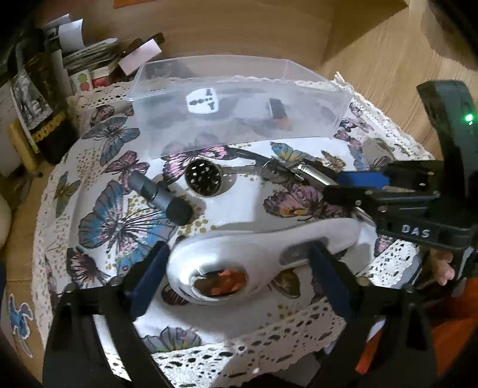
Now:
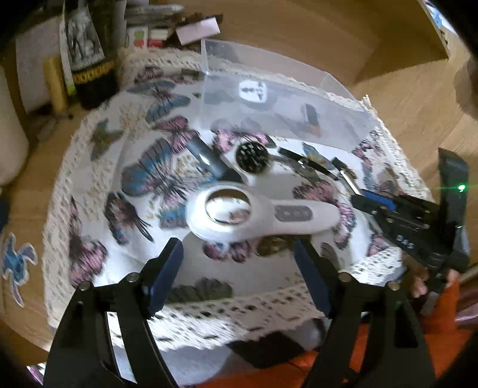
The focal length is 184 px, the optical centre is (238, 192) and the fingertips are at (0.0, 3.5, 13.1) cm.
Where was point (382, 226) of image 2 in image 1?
[376, 219]
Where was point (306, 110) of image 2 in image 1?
[270, 106]
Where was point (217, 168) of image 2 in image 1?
[163, 200]
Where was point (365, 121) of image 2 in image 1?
[342, 99]
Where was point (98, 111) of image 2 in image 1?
[60, 165]
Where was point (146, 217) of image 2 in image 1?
[105, 268]
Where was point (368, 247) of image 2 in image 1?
[376, 244]
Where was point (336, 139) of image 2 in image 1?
[310, 127]
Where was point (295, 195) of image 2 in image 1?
[267, 207]
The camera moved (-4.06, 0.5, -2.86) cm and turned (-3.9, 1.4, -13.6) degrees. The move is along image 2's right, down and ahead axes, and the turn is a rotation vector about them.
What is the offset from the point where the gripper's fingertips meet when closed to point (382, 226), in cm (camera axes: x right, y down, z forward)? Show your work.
In image 1: (376, 219)
Lens distortion: too large to triangulate
Depth ~ 14.3 cm
Right of the camera ~ 14.7 cm
Down from the camera ~ 3.4 cm
From the fingertips = (right, down, depth) - fingertips = (14.7, 3.4, 14.3) - (0.0, 3.5, 13.1) = (14.7, -0.1, 1.2) cm
Between the fingers? no
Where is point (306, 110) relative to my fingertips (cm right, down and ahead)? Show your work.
In image 1: (270, 106)
Lens distortion: too large to triangulate
Depth ~ 18.8 cm
Right of the camera ~ 7.8 cm
Down from the camera ~ -9.5 cm
From the fingertips = (right, down, depth) - fingertips = (7.8, -9.5, 18.8) - (0.0, 3.5, 13.1) = (7.8, -13.0, 5.7) cm
Between the fingers? no
